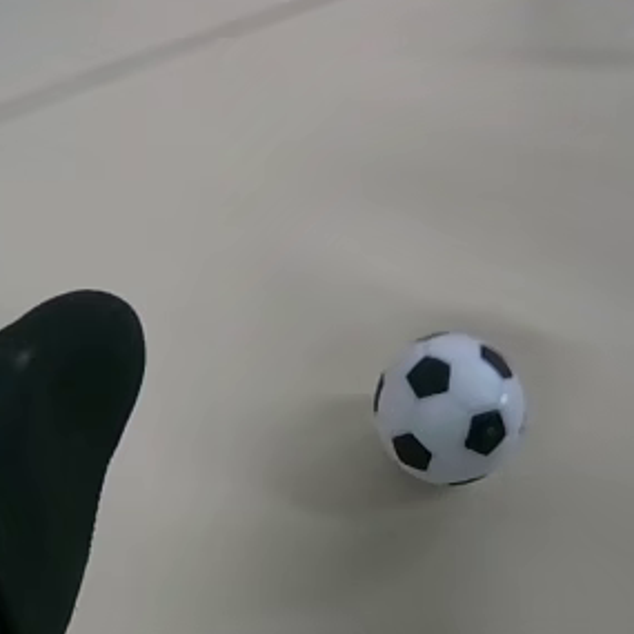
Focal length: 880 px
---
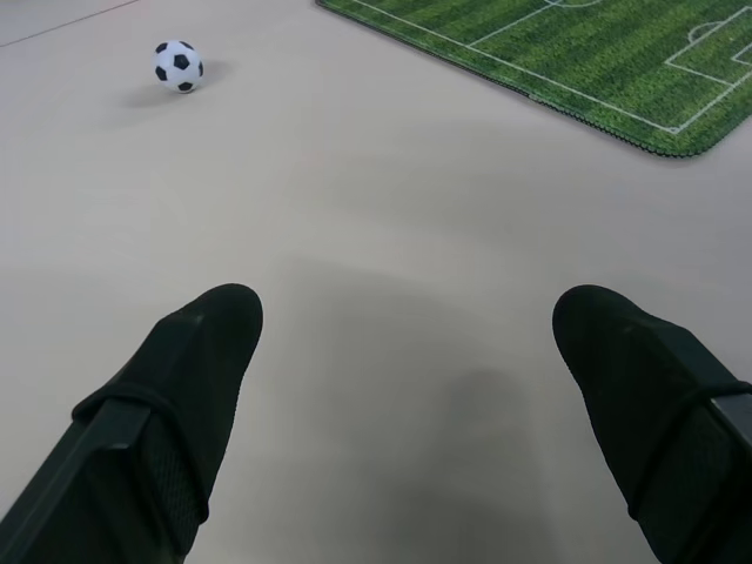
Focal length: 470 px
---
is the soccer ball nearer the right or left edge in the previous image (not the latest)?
right
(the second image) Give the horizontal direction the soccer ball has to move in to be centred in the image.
right
